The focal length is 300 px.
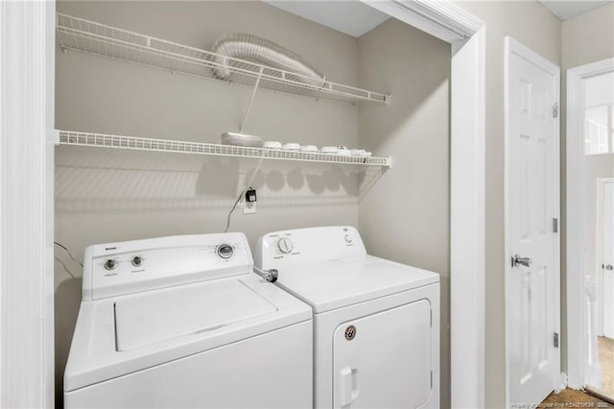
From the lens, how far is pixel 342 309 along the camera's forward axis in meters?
1.21

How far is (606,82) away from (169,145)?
3872 millimetres

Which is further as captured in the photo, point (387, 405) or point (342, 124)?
point (342, 124)

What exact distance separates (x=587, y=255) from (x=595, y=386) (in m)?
1.71

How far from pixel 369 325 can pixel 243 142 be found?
1054 mm

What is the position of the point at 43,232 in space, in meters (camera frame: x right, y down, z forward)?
(-0.51, 0.06, 0.59)

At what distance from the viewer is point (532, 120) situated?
6.14 feet

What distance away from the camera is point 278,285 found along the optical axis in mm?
1412

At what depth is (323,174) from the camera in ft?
7.25

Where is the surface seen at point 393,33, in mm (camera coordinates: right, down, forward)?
(592, -1169, 2049)

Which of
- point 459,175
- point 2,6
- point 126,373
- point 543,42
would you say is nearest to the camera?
point 2,6

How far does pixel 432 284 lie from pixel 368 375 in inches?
21.6

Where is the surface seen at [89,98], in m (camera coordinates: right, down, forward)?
(-1.05, -0.51, 1.45)

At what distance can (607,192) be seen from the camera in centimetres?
320

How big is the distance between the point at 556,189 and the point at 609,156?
1808 mm

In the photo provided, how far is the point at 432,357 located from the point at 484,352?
30cm

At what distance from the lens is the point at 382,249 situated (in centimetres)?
216

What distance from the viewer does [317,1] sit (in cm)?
192

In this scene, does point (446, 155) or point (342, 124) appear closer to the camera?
point (446, 155)

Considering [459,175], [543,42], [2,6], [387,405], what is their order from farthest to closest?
1. [543,42]
2. [459,175]
3. [387,405]
4. [2,6]

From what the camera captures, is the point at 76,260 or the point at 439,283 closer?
the point at 76,260

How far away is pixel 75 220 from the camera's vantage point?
143cm

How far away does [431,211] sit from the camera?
181cm
